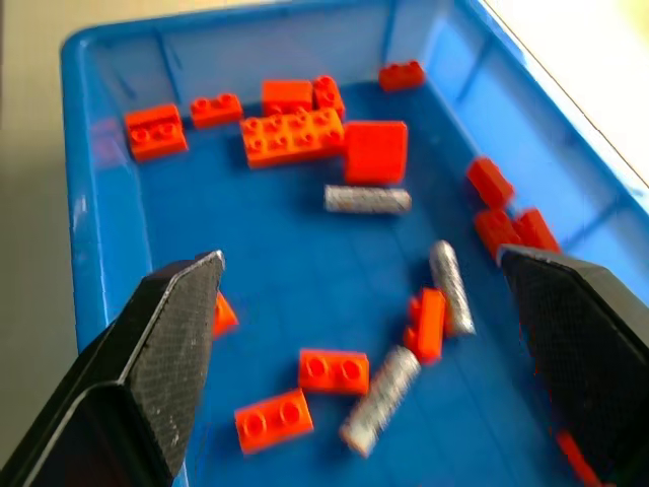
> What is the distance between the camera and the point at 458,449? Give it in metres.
about 0.164 m
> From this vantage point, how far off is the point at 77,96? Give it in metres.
about 0.180 m
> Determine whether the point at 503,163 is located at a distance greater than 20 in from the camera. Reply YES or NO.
NO
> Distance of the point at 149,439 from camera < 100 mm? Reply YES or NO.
YES
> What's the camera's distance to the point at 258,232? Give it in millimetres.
about 213 mm
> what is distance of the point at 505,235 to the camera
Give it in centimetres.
about 20.7 cm
